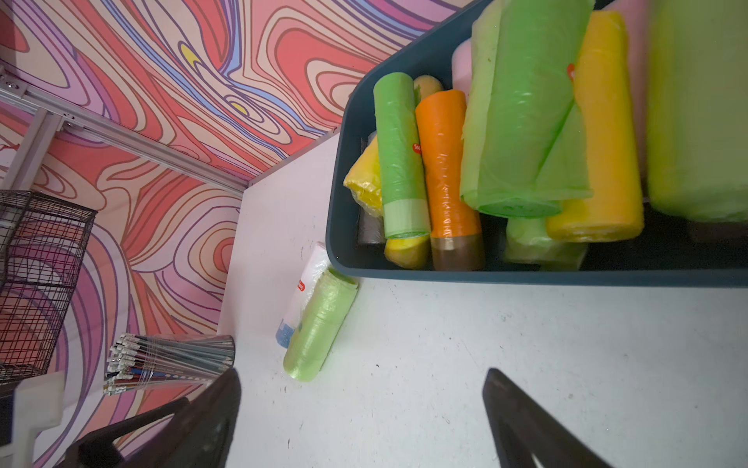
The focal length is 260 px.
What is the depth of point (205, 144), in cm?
61.9
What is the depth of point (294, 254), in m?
0.488
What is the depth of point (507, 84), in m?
0.159
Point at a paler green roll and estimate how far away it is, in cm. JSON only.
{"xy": [333, 296], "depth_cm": 32.6}
